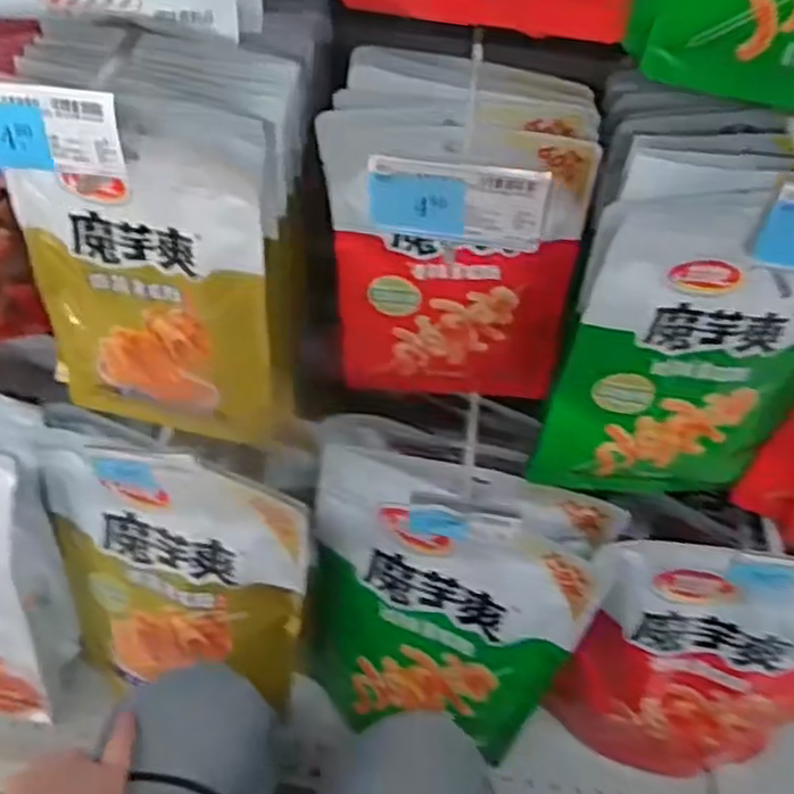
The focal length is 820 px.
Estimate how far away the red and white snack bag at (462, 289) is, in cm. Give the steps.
Opposite edges: (457, 126), (457, 393)
Actual size ≈ 19.2 cm
Size in the image = 393 - 126 = 267 px
Depth = focal length * actual size / size in the image = 820 * 19.2 / 267 = 59.0 cm
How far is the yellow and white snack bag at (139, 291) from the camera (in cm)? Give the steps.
Opposite edges: (139, 99), (141, 421)
Actual size ≈ 21.8 cm
Size in the image = sqrt((141 - 139)^2 + (421 - 99)^2) = 322 px
Depth = focal length * actual size / size in the image = 820 * 21.8 / 322 = 55.5 cm
